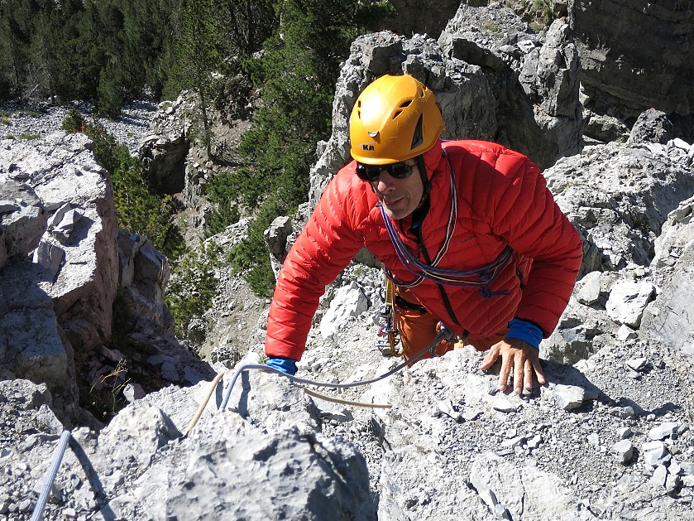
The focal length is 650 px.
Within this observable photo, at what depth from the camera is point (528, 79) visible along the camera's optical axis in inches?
684

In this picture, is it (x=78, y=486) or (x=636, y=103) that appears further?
(x=636, y=103)

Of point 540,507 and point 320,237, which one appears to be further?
point 320,237

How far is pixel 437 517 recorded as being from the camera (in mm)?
3407

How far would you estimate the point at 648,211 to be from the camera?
7.82 metres

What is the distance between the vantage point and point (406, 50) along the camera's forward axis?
14919 millimetres

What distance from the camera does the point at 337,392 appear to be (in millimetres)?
6701

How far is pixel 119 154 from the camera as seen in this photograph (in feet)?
120

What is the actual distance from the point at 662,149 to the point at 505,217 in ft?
22.7

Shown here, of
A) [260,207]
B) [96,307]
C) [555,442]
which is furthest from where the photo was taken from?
[260,207]

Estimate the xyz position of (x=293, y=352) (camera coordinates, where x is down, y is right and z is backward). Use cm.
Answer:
(62, -36, -440)

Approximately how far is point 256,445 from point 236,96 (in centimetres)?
3505

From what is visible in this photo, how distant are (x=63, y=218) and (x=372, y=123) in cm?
472

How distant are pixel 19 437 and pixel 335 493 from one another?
205 centimetres

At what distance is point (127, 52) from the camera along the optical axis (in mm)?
57558

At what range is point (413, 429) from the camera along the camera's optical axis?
4035mm

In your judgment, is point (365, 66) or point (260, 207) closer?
point (365, 66)

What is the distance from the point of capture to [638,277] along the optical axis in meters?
6.15

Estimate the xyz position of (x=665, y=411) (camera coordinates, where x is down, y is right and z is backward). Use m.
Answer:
(0.99, 2.09, -4.18)

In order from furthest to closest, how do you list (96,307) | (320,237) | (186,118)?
(186,118)
(96,307)
(320,237)

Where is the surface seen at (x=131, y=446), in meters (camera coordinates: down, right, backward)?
(0.92, -1.06, -3.26)

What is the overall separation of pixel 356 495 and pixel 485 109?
1460 centimetres

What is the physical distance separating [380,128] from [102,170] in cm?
562
